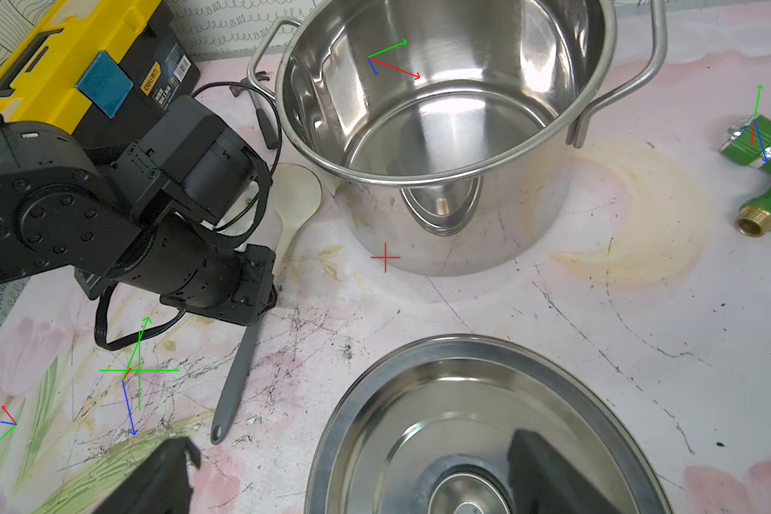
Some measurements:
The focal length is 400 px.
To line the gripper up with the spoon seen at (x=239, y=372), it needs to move 113 millimetres to the left.
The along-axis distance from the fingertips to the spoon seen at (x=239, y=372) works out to 244 millimetres.
